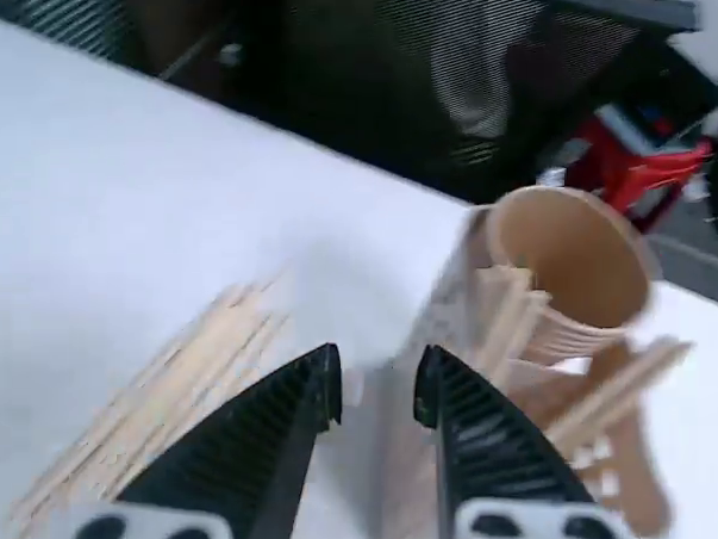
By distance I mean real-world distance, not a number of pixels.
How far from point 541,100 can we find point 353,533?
54.1cm

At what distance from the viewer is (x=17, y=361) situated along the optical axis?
328 millimetres

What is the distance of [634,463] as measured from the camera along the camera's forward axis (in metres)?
0.217

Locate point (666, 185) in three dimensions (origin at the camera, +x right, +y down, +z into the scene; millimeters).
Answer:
(769, -211, 1375)

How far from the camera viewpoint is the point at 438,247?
452mm

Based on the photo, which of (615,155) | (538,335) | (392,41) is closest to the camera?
(538,335)

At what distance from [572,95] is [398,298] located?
385mm

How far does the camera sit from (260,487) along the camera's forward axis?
3.44 inches

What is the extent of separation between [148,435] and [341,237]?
0.666 feet

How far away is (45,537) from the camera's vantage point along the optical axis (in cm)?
7.2

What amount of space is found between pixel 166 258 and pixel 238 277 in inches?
2.13

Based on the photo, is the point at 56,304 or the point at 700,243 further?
the point at 700,243

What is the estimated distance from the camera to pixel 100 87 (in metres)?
0.478

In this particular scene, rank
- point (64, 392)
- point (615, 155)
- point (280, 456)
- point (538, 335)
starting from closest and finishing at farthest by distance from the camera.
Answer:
point (280, 456) < point (538, 335) < point (64, 392) < point (615, 155)

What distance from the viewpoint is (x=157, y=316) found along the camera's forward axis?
14.32 inches

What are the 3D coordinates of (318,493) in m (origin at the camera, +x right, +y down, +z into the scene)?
(-0.024, 0.132, 0.322)

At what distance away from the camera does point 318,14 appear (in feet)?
2.101

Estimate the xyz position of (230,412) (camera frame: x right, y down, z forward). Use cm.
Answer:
(-2.5, 2.8, 10.6)

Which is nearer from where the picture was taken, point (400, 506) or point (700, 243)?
point (400, 506)

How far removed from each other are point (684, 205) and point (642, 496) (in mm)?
1838

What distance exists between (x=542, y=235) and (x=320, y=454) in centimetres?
18.6

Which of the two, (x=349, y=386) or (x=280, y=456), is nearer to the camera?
(x=280, y=456)

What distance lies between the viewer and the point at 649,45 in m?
0.552
